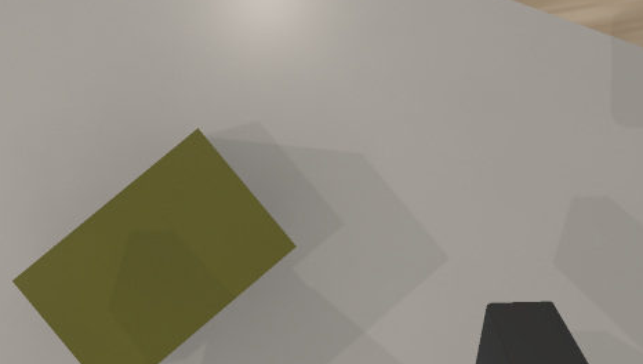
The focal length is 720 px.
Work out which of the block located at (153, 265) and pixel (144, 15) is closer to the camera.
the block located at (153, 265)
Is pixel (485, 115) less than 400 mm out from the lens?
yes
Between the block located at (153, 265) and pixel (359, 229), what's the distance, in mm?
60 mm
